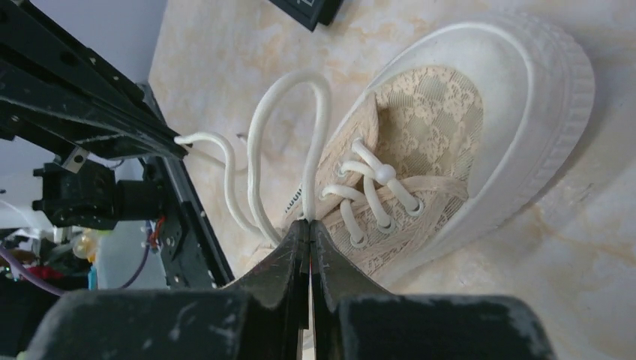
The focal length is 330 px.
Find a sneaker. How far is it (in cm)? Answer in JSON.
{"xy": [460, 130], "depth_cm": 14.1}
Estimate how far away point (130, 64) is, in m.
0.65
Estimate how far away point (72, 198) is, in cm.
40.0
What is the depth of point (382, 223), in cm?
15.5
